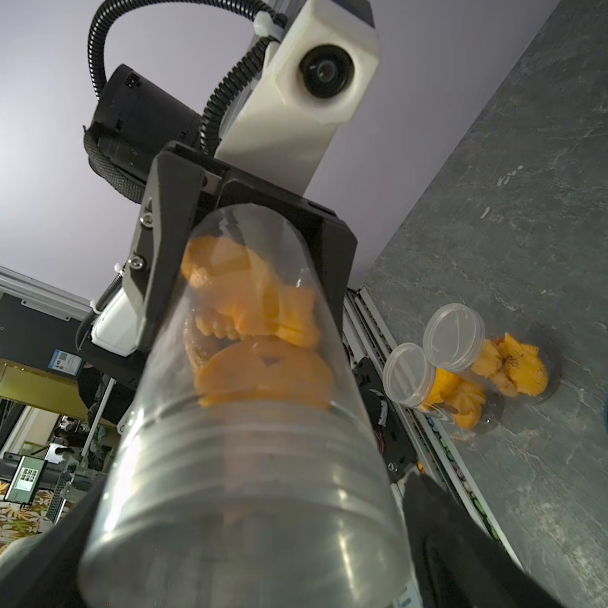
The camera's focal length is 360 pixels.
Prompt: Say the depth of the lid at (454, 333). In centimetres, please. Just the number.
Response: 35.9

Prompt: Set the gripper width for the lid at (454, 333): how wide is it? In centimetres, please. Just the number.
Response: 5.7

